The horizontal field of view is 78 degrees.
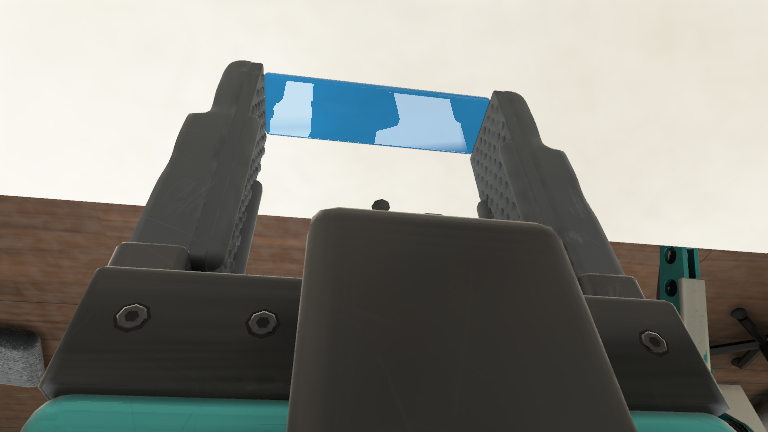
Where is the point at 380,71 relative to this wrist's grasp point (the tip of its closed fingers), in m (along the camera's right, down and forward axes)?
(0.001, -0.038, 0.079)

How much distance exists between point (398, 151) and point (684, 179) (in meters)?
0.18

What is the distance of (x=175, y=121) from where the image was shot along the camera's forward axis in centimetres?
25.1

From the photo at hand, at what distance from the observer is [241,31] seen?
0.22 metres

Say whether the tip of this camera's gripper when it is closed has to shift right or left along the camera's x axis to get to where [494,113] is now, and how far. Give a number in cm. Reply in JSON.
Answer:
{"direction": "right", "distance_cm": 3.6}

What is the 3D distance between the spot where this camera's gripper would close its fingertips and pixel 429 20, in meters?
0.09

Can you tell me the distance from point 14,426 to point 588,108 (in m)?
2.93

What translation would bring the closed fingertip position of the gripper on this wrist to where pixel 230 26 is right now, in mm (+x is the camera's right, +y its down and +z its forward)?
(-67, -53, 61)

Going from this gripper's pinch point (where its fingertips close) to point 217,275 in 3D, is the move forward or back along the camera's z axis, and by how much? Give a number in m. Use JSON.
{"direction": "back", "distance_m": 0.081}

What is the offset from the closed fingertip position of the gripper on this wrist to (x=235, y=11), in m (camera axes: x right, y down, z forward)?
(-0.063, -0.058, 0.056)

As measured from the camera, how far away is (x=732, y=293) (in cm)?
165.2

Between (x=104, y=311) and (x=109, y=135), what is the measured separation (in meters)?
0.23

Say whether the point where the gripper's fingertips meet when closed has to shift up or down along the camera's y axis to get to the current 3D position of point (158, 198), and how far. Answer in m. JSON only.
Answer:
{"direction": "down", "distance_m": 0.029}

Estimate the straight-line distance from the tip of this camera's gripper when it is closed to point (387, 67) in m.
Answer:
0.09

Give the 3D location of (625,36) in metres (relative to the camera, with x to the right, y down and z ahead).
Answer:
(0.114, -0.084, 0.225)

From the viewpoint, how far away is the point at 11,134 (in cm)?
25.3

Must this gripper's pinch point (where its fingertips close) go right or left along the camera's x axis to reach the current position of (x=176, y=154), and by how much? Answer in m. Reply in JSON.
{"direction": "left", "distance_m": 0.043}

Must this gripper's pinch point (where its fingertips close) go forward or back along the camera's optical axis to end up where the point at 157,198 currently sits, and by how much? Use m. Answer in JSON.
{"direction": "back", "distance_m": 0.059}

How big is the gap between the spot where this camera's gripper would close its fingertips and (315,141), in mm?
113

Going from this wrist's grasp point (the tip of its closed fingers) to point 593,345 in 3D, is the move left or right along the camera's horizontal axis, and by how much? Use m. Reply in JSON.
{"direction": "right", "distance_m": 0.024}
